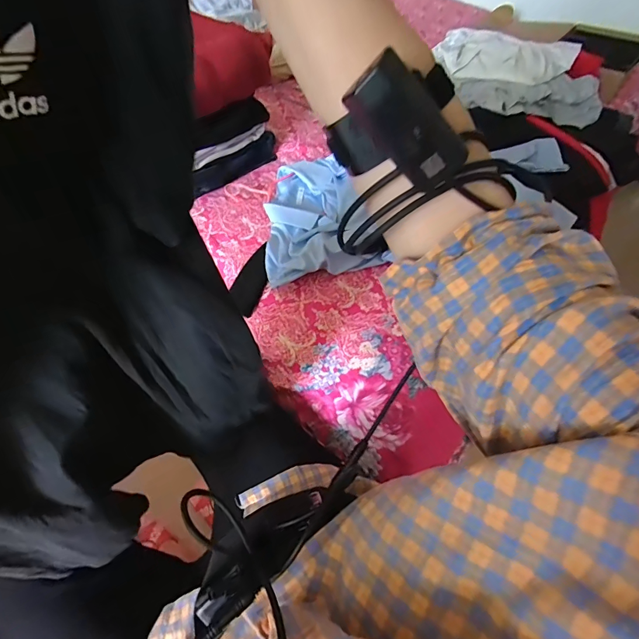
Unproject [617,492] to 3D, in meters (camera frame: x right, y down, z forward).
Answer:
(0.128, 0.075, 0.164)

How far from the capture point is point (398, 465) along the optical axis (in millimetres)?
609

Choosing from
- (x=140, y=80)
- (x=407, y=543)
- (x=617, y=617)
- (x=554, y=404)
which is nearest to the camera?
(x=617, y=617)

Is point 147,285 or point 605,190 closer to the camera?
point 147,285

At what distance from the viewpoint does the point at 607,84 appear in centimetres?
113.4

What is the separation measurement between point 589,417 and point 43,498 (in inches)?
17.31

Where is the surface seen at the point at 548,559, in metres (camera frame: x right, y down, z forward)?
(0.112, 0.118, 0.187)

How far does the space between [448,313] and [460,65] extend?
1.066 meters

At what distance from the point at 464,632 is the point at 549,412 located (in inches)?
5.08

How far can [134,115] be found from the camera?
285 millimetres

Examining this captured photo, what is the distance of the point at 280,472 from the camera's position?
558 mm

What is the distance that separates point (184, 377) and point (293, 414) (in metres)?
0.304

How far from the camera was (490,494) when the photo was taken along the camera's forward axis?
0.206m

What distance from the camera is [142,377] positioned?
0.417 metres

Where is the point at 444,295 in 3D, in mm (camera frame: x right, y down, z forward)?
(79, -15, 241)

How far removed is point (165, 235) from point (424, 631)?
346 mm

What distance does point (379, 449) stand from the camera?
0.627 meters

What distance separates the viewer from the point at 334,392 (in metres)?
0.635

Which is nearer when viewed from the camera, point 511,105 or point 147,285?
point 147,285

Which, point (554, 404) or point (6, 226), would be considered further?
point (6, 226)

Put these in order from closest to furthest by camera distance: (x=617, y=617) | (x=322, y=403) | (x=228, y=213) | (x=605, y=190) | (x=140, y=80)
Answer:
(x=617, y=617), (x=140, y=80), (x=322, y=403), (x=228, y=213), (x=605, y=190)

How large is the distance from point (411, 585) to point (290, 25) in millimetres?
327

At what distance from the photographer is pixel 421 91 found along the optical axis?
7.66 inches
